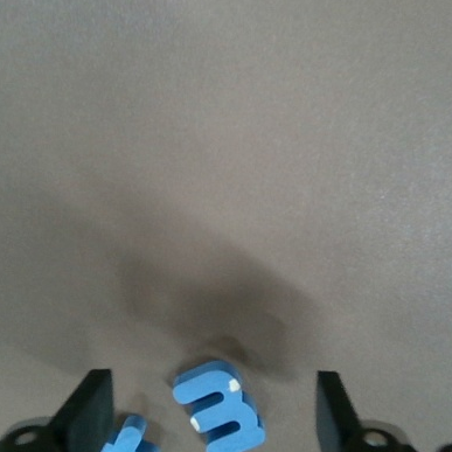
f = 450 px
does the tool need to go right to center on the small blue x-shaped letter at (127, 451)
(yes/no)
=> No
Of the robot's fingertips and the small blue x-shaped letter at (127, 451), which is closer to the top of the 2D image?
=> The robot's fingertips are closer to the top edge than the small blue x-shaped letter at (127, 451).
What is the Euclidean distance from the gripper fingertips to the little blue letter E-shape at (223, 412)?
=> 0.5 cm away.
